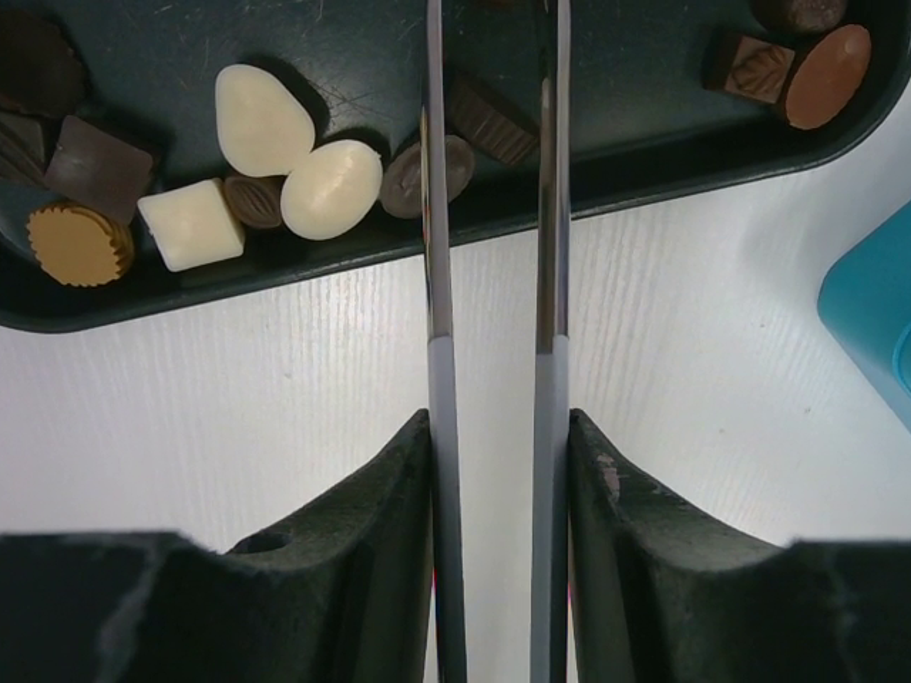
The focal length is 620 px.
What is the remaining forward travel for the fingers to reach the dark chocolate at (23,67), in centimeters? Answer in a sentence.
Along the gripper's pointing direction, the dark chocolate at (23,67) lies ahead of the fingertips by 10.0 cm.
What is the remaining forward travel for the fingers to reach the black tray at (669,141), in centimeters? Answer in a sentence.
Along the gripper's pointing direction, the black tray at (669,141) lies ahead of the fingertips by 12.4 cm.
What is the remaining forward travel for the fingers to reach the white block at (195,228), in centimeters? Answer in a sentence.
Along the gripper's pointing direction, the white block at (195,228) lies ahead of the fingertips by 8.3 cm.
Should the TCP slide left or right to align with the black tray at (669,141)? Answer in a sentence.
Relative to the gripper, the black tray at (669,141) is on the right.
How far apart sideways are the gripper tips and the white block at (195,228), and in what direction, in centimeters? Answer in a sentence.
The side-to-side move that centers the gripper on the white block at (195,228) is 10.4 cm to the left.
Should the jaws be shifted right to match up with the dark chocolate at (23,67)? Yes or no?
No
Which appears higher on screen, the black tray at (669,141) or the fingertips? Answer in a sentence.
The black tray at (669,141) is higher in the photo.
